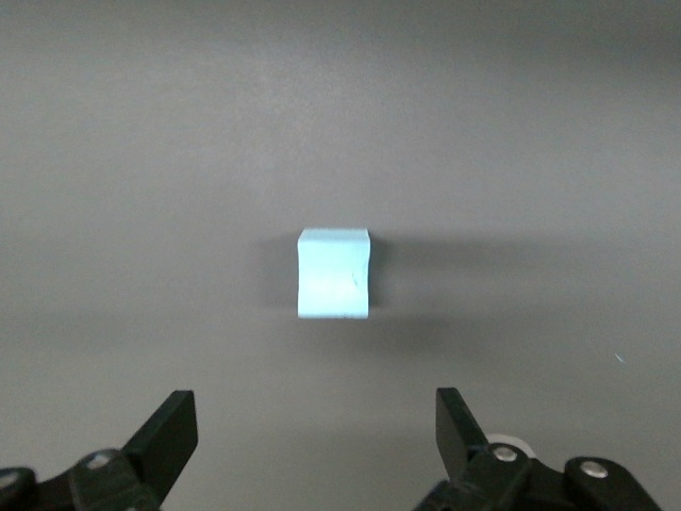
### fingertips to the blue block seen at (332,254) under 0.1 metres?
No.

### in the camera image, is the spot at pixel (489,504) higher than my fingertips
No.

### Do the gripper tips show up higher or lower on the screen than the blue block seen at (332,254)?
Lower.

